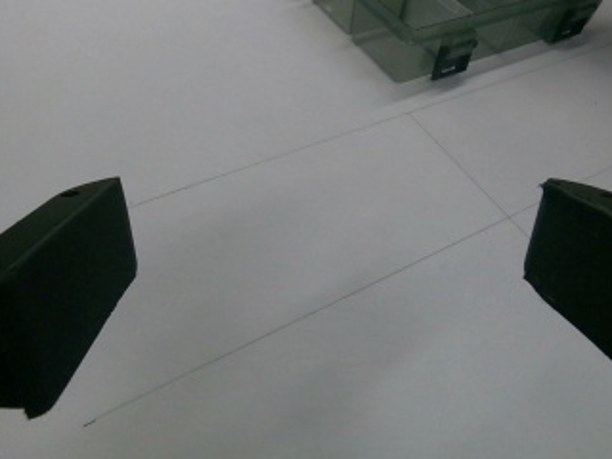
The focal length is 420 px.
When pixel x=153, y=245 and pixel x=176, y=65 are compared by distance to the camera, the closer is pixel x=153, y=245.
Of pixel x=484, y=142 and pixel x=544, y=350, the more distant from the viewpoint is pixel x=484, y=142.
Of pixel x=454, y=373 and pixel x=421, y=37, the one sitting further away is pixel x=421, y=37.
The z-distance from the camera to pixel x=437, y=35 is 25.7 centimeters.
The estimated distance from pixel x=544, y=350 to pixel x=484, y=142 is 13.1 centimeters.
